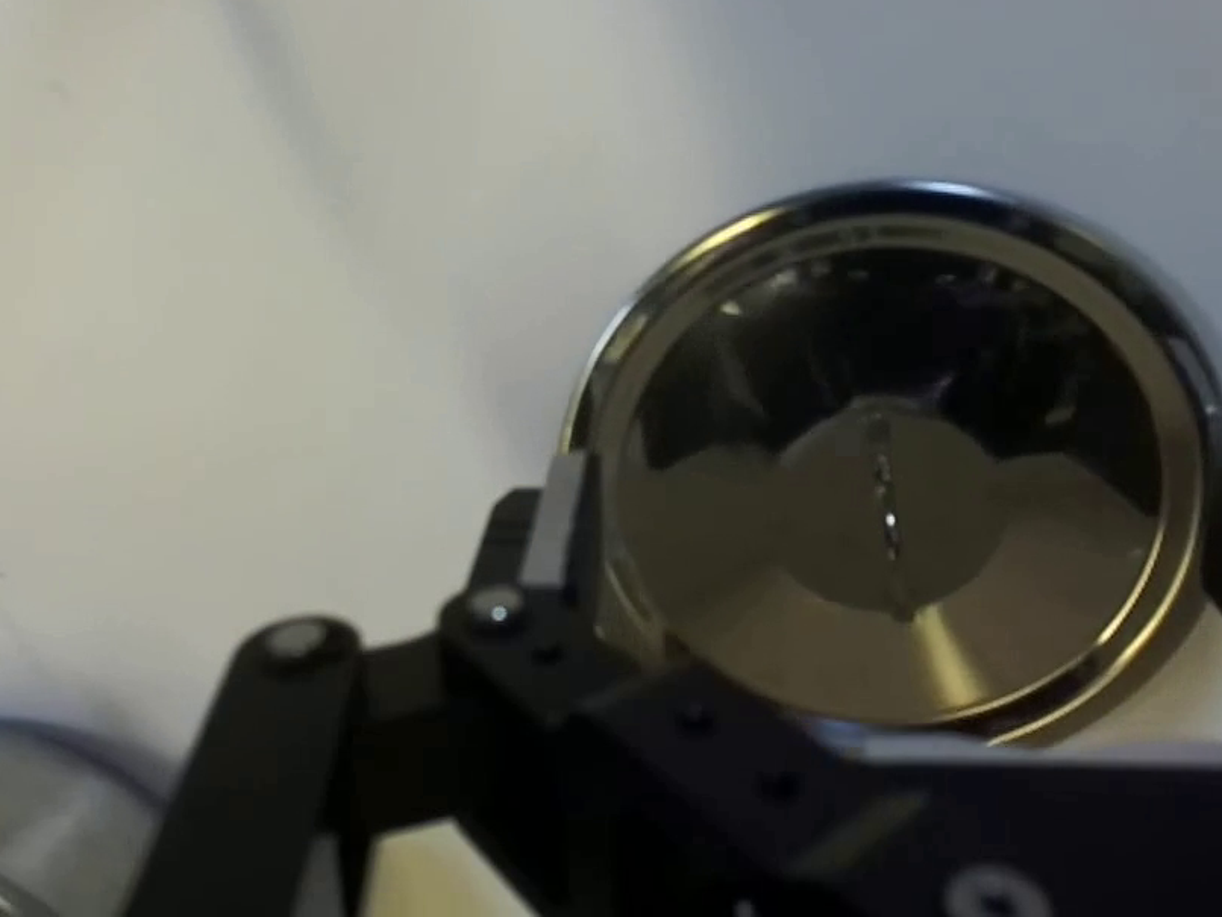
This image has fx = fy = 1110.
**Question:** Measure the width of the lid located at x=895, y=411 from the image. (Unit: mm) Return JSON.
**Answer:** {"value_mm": 94}

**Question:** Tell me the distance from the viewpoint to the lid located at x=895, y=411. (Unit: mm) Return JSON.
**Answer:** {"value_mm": 166}

